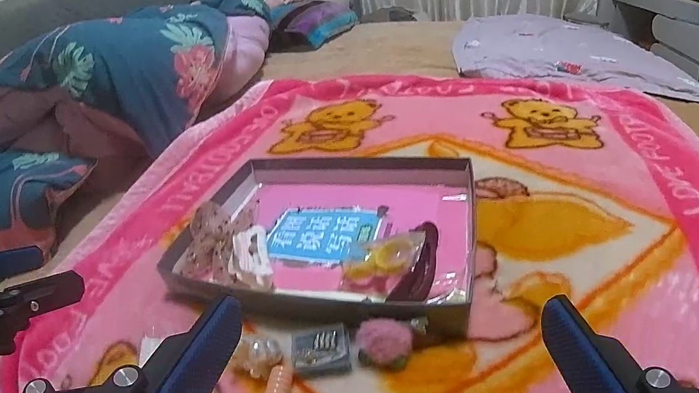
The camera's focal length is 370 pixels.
2.5cm of clearance, enough for the pink pompom at (382, 340)? (yes/no)
No
Please tell me the depth of the pink pompom at (382, 340) as seen from the camera. Use cm. Just the number.
25.3
